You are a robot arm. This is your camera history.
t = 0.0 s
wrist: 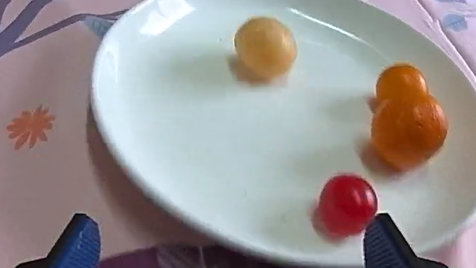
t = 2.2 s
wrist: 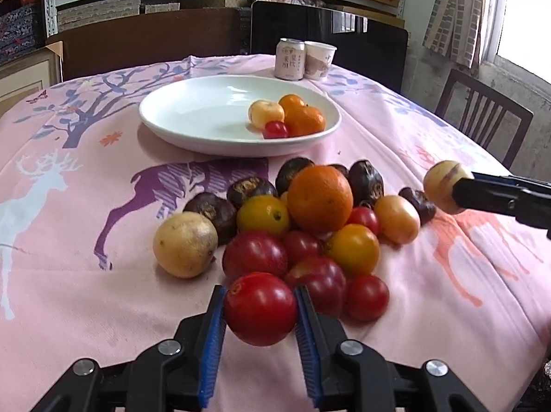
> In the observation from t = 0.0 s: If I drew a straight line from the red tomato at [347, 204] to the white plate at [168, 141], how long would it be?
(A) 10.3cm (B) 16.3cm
A
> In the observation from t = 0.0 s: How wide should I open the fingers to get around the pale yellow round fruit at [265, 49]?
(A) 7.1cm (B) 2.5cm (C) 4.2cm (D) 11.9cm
C
